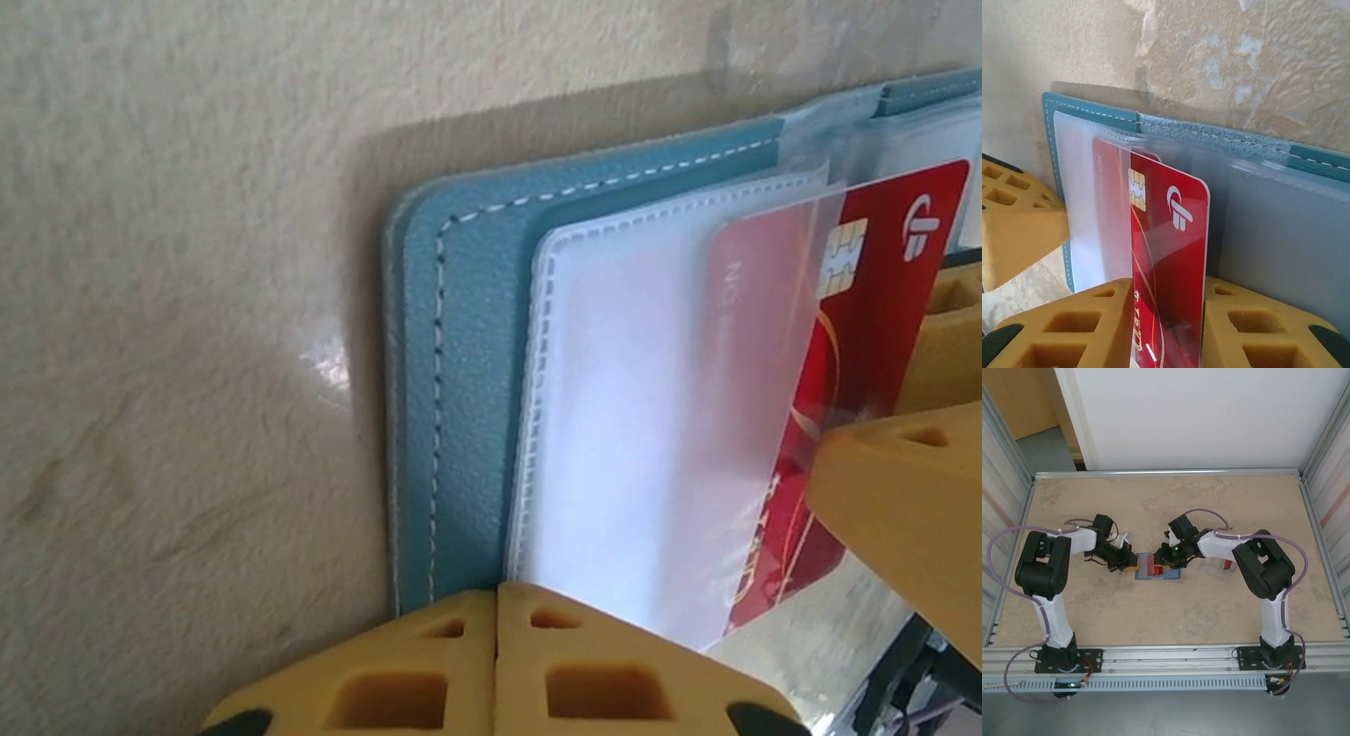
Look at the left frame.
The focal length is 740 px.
**Question:** Need depth of the spot at (592, 567) from the camera.
(a) 10.1 centimeters
(b) 47.4 centimeters
(c) 21.9 centimeters
(d) 102.7 centimeters
**Answer:** a

**Question:** Is the spot at (283, 522) more distant from the camera than 3 centimeters?
(a) No
(b) Yes
**Answer:** b

**Question:** Is the spot at (713, 428) farther from the camera than the spot at (247, 686)?
(a) Yes
(b) No
**Answer:** a

**Question:** What's the distance to the spot at (21, 639) from the camera position?
(a) 3.0 centimeters
(b) 5.5 centimeters
(c) 1.6 centimeters
**Answer:** b

